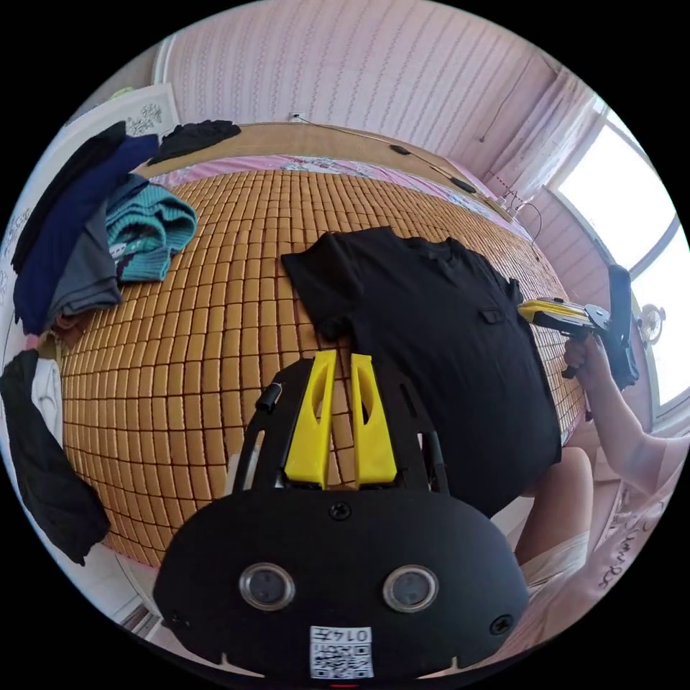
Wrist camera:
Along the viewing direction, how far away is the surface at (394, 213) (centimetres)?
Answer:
39.4cm.
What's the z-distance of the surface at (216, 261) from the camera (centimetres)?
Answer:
23.9cm.
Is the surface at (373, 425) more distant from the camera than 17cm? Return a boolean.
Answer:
False
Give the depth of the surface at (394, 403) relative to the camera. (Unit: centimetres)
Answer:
8.5cm.
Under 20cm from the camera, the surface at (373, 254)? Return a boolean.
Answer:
False
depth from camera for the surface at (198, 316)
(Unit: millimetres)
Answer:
206mm.
